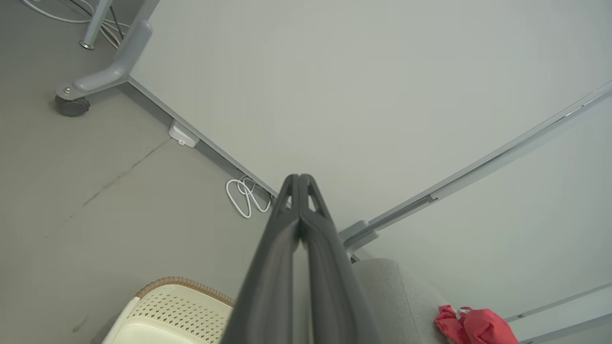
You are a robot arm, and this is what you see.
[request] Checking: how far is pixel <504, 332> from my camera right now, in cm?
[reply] 45.4 cm
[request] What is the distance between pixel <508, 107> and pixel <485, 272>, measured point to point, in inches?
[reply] 32.9 in
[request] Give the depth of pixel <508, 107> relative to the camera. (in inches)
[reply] 26.2 in
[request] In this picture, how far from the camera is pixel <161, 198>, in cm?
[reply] 61.8 cm
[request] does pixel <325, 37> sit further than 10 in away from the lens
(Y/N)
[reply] Y
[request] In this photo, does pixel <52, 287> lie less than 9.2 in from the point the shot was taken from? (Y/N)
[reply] N
